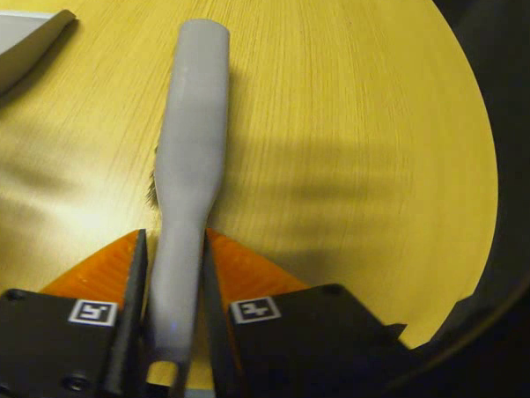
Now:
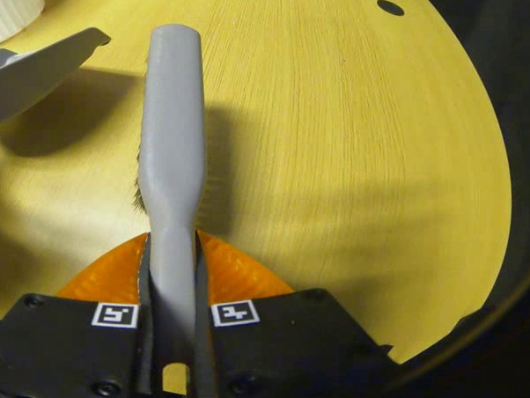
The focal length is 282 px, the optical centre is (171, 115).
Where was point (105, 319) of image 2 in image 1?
on the gripper
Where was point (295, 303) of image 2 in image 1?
on the gripper
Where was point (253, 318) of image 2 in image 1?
on the gripper
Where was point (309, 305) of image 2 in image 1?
on the gripper
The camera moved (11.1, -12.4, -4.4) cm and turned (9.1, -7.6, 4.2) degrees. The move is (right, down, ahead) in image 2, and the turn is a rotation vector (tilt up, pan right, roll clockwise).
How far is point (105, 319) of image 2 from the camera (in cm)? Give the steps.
Match in image 1: it moves with the camera, so can't triangulate
Depth by eye ≈ 5.8 cm
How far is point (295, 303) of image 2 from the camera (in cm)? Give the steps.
Match in image 1: it moves with the camera, so can't triangulate
Depth by eye ≈ 6.0 cm
